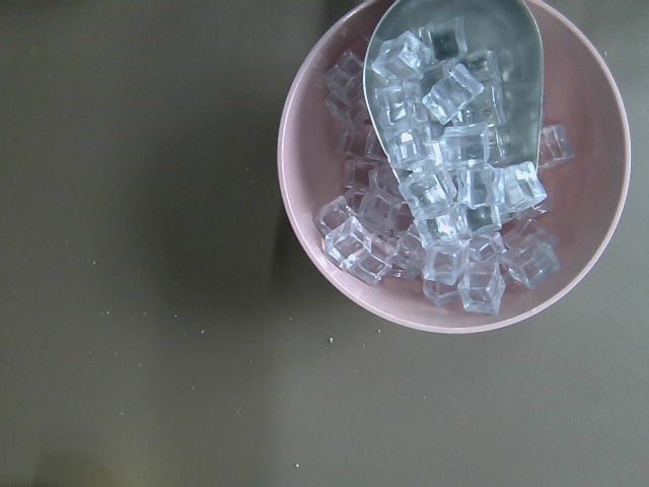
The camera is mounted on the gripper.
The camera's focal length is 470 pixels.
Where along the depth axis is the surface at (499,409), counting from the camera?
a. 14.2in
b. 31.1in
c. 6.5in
a
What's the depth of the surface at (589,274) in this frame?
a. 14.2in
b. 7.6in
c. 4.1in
a
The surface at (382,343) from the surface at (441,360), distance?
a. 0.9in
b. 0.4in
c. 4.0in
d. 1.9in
d
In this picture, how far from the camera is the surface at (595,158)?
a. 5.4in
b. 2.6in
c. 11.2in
c
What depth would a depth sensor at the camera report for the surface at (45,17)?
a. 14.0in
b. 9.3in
a
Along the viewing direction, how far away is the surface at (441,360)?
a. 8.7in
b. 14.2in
b
